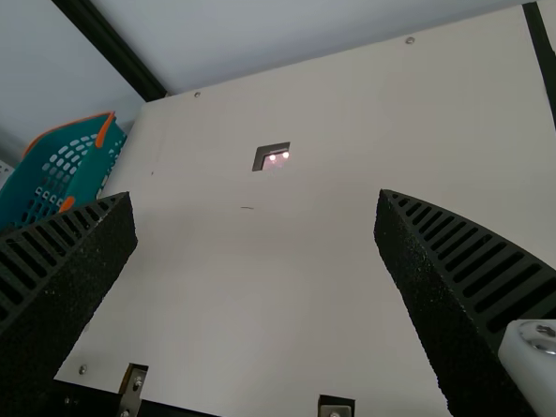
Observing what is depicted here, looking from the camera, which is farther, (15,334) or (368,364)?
(368,364)

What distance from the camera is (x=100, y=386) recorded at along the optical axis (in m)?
0.513

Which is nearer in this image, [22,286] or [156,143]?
[22,286]

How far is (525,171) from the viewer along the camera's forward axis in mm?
418

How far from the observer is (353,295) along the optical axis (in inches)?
16.96

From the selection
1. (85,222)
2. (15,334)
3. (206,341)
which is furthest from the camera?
(206,341)

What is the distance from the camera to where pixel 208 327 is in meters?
0.492

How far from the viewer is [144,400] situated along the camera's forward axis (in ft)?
1.563

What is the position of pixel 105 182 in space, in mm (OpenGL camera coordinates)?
(-363, 55, -770)

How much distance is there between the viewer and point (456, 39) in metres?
0.561

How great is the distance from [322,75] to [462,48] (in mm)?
225

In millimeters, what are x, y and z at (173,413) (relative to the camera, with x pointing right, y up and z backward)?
(-129, -254, -452)

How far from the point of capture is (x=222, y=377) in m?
0.447

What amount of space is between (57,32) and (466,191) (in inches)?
34.37

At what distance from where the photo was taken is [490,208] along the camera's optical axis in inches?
16.30

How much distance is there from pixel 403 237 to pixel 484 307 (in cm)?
3.0

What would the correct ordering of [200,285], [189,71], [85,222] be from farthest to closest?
[189,71], [200,285], [85,222]

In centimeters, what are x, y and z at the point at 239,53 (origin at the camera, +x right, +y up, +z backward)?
(-8.0, 32.3, -76.3)

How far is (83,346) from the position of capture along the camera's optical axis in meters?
0.565

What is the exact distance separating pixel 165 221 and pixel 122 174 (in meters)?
0.203

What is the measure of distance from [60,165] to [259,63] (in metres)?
0.572

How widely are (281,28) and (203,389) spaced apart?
0.625m

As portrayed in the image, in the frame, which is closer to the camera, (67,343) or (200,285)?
(67,343)
